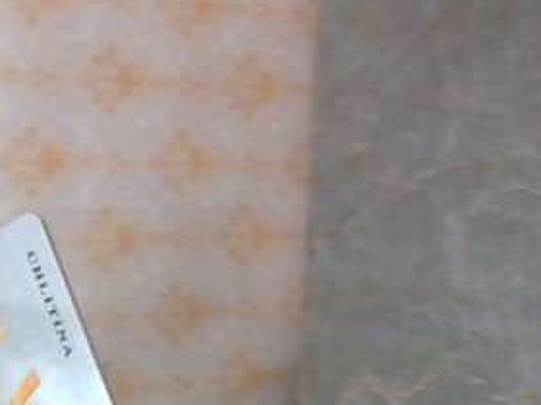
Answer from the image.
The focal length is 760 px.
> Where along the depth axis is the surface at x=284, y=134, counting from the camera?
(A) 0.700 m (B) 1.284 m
(A) 0.700 m
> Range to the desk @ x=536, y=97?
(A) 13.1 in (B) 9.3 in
(A) 13.1 in
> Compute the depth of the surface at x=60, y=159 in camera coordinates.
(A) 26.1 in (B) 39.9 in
(A) 26.1 in
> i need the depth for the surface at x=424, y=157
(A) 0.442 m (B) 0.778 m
(A) 0.442 m
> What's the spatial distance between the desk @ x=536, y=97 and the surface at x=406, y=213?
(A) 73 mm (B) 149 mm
(B) 149 mm
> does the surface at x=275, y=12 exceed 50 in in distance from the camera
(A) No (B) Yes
(A) No
